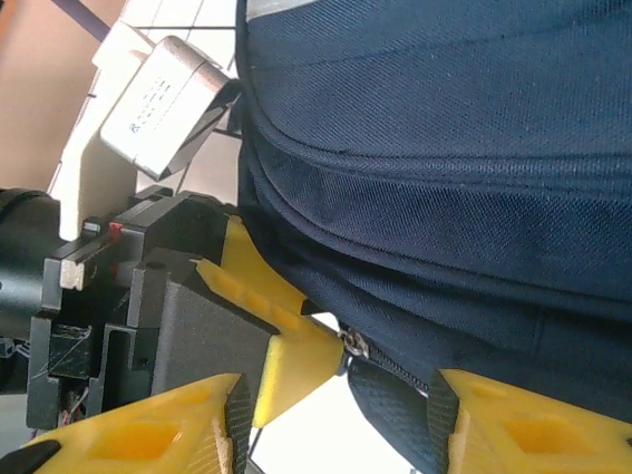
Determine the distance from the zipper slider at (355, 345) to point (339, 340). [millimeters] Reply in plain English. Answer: distance from the zipper slider at (355, 345) to point (339, 340) is roughly 6 millimeters
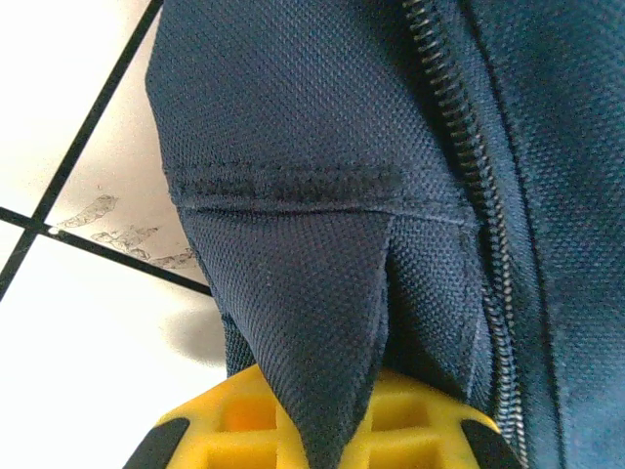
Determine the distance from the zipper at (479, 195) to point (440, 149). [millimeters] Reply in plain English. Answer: distance from the zipper at (479, 195) to point (440, 149) is roughly 10 millimeters
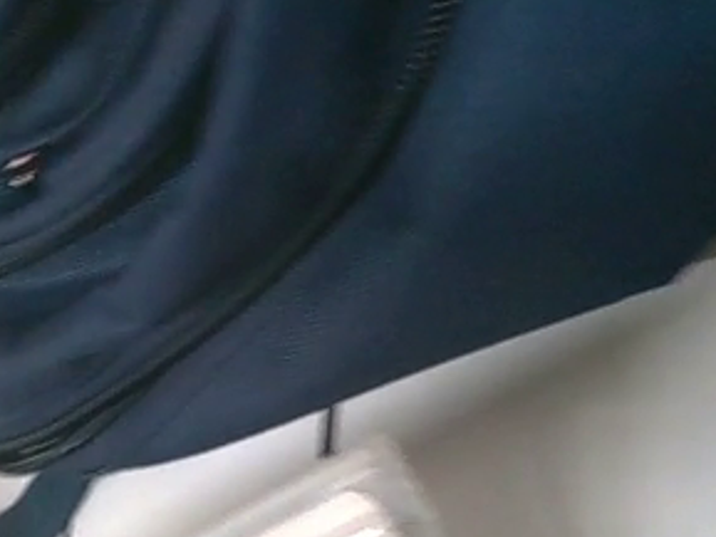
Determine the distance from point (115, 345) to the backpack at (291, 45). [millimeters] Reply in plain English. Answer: distance from point (115, 345) to the backpack at (291, 45) is roughly 62 millimeters
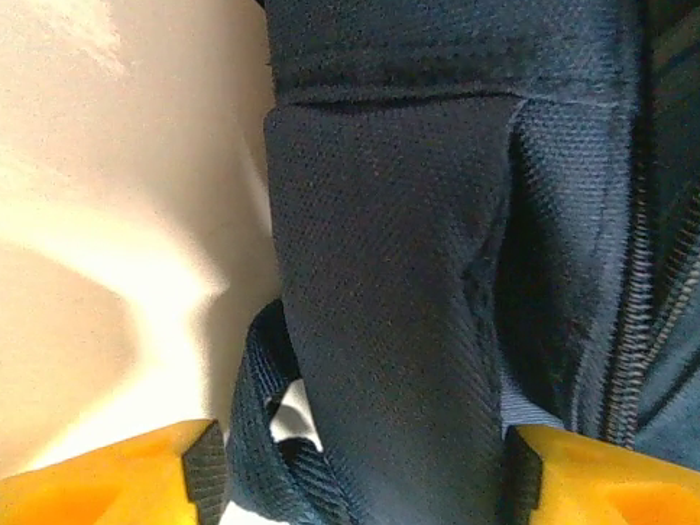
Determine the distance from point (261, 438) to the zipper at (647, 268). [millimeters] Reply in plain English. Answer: distance from point (261, 438) to the zipper at (647, 268) is roughly 69 millimeters
